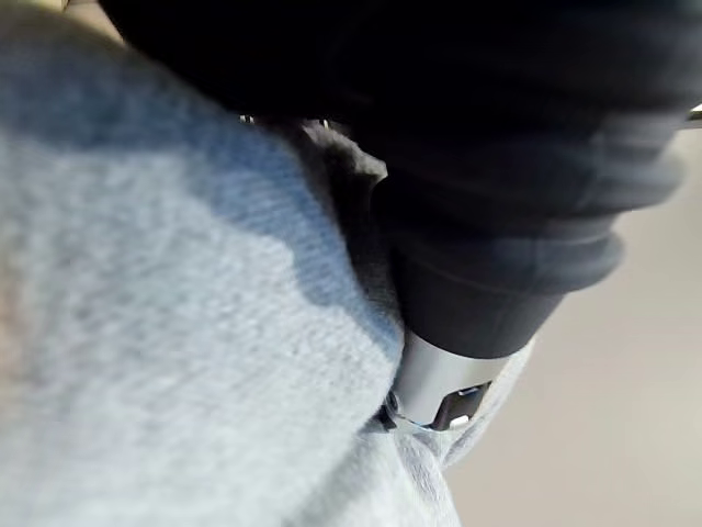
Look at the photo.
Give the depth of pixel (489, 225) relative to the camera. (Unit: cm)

6.6

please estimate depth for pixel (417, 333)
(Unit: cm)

7.8

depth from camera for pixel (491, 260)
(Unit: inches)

2.7

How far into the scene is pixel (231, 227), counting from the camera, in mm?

62

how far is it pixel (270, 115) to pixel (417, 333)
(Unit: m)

0.059

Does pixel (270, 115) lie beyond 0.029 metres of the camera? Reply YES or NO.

YES

